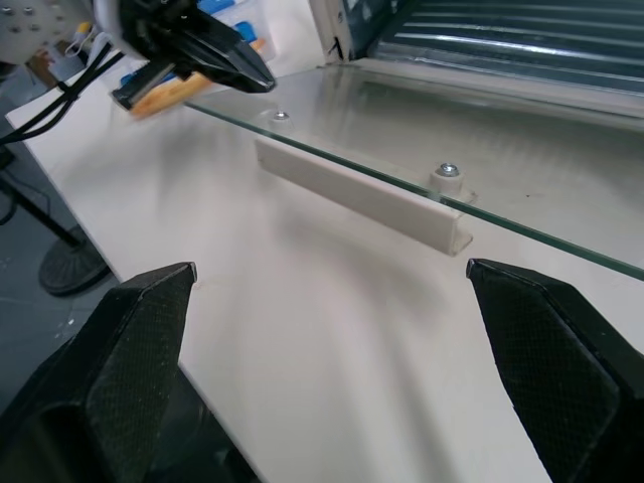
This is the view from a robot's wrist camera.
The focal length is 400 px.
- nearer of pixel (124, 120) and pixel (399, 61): Pixel (399, 61).
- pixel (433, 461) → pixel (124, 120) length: 463mm.
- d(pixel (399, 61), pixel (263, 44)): 211mm.
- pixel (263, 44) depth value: 433mm.
